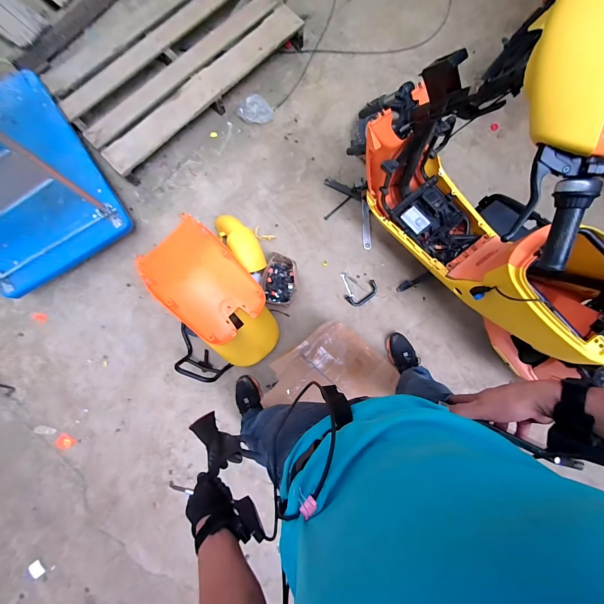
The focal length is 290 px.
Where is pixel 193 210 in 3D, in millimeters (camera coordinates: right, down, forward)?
(-505, -426, 1324)

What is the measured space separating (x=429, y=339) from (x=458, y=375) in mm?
199

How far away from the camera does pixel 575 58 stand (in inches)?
14.68

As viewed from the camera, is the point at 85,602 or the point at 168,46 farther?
the point at 168,46

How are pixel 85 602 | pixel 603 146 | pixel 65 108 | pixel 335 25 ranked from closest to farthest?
1. pixel 603 146
2. pixel 85 602
3. pixel 65 108
4. pixel 335 25

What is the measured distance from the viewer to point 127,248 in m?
1.31

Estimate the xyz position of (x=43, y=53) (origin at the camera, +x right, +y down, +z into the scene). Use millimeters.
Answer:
(-1217, -1171, 1344)

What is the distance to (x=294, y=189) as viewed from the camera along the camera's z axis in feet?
4.45

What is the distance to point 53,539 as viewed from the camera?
115.8cm

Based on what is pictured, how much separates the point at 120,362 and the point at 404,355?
1216mm

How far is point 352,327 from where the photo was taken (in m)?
1.30

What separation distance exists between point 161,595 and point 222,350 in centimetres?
104.1

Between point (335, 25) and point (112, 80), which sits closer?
point (112, 80)

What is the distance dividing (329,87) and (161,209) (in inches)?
40.83

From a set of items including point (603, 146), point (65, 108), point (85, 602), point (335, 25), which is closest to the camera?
point (603, 146)

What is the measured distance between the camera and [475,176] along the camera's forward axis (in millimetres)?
1371

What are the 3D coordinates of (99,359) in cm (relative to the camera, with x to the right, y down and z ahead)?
(-87.7, 24.9, 123.5)

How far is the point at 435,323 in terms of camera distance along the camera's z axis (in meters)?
1.30

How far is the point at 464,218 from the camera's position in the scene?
1117mm

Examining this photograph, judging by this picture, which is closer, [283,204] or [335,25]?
[283,204]

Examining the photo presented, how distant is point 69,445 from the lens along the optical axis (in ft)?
3.95

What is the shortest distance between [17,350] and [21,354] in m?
0.03

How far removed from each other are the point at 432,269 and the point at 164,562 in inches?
64.05
